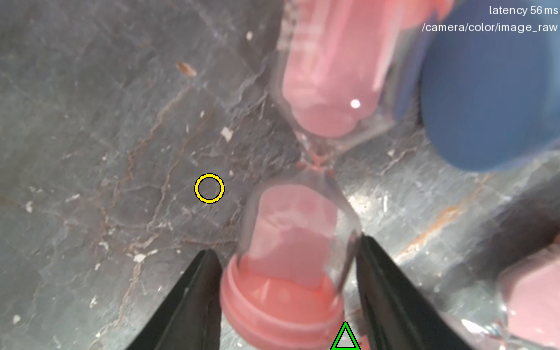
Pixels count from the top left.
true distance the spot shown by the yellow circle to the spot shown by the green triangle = 8.4 centimetres
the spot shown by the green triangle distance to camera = 11.2 centimetres
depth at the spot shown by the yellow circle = 9.8 centimetres
